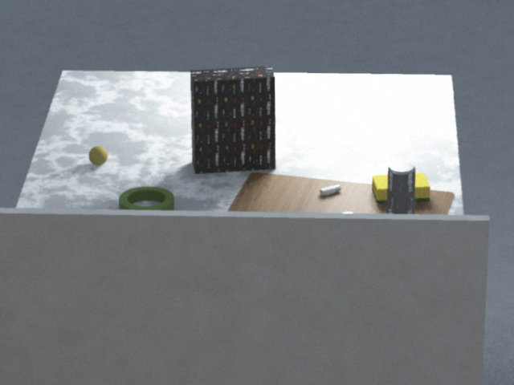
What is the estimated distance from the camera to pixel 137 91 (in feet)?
15.720

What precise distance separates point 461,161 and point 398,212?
239.2 cm

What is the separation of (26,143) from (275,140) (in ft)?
7.704

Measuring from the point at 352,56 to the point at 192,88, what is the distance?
9.691 feet

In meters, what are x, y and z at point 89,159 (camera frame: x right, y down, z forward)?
(-0.344, -0.068, 4.424)

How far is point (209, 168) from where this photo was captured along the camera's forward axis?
14.407 ft

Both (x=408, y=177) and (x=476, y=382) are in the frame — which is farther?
(x=408, y=177)

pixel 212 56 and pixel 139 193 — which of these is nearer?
pixel 139 193

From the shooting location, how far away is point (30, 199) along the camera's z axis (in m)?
4.291

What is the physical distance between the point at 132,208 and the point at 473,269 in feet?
2.770

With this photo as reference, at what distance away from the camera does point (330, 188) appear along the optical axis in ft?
14.091

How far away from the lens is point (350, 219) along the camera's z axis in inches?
141.29

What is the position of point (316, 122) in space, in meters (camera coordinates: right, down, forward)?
(0.129, -0.151, 4.628)

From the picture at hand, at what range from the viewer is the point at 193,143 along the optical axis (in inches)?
172.30

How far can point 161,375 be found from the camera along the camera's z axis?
3736 mm

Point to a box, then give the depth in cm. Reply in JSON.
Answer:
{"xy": [233, 119], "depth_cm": 435.2}

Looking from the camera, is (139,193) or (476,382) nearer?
(476,382)

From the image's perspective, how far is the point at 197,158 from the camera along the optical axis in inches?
172.35

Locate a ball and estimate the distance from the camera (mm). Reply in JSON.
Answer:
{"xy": [98, 156], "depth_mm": 4410}
